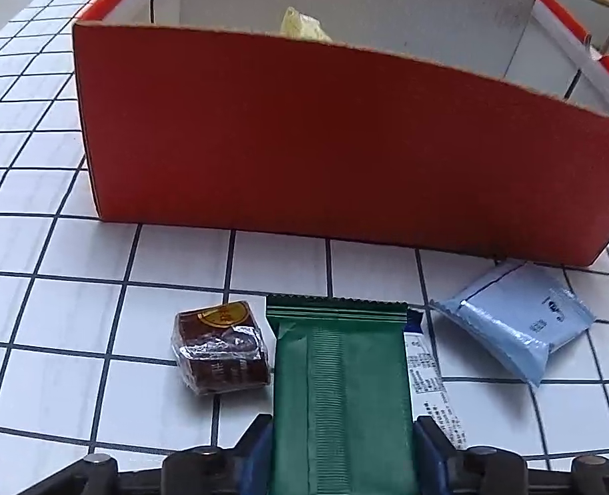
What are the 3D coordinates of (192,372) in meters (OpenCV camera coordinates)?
(-0.040, 0.043, 0.168)

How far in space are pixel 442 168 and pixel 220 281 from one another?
0.111 meters

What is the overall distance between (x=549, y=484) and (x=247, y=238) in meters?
0.185

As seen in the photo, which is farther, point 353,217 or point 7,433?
point 353,217

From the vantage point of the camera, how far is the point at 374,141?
0.659 feet

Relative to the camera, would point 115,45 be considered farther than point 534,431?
No

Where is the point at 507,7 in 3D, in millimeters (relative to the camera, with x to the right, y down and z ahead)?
(156, -197, 342)

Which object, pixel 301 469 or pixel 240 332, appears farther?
pixel 240 332

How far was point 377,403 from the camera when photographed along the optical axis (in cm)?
14.3

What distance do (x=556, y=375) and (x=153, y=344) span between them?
18.7cm

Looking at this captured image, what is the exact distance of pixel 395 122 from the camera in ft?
0.629

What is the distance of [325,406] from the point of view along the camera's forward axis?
142mm

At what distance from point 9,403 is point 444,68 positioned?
212mm

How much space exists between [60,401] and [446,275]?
190mm

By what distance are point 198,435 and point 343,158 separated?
0.413 feet

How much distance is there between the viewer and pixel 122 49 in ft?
0.547

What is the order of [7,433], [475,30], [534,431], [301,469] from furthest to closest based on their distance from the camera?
[475,30] > [534,431] > [7,433] > [301,469]

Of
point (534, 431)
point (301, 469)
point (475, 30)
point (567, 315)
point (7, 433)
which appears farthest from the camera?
point (475, 30)

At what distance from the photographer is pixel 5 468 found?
0.495ft

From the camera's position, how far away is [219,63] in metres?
0.172

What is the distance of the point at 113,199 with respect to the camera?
22.7cm

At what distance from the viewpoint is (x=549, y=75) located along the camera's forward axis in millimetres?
315

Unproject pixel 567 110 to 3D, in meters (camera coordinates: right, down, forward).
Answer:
(0.105, -0.059, 0.179)
